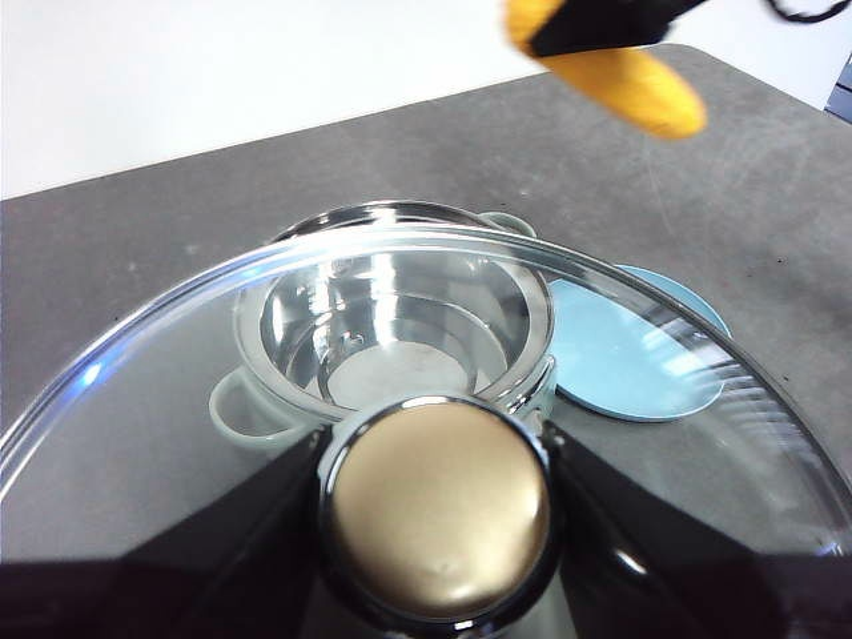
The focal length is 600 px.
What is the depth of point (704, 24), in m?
1.142
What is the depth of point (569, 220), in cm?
74.0
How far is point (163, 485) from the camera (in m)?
0.470
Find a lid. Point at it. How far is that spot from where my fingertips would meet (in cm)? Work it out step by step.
Where the fingertips would meet: at (435, 442), depth ≈ 13.3 cm
Lid: at (147, 412), depth ≈ 50.4 cm
Forward = object depth - fingertip depth = 50.4 - 13.3 = 37.1 cm
Right of the fingertips ≈ -24.0 cm
Down from the fingertips ≈ 4.9 cm
Distance = √(forward² + right² + down²) = √(37.1² + (-24.0)² + 4.9²) = 44.5 cm
